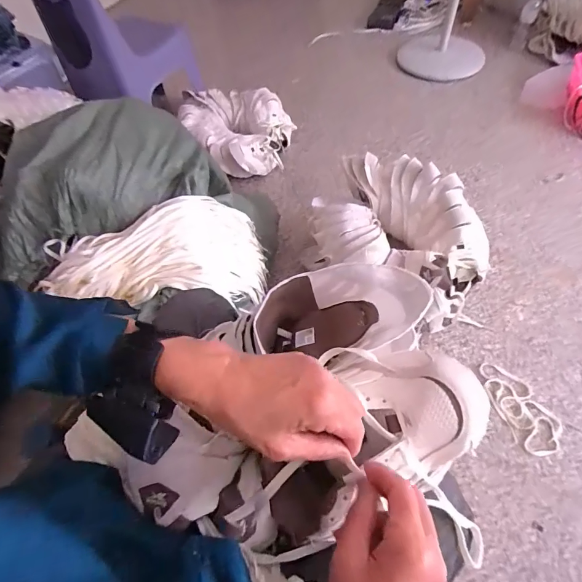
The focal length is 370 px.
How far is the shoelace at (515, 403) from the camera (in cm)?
87.7
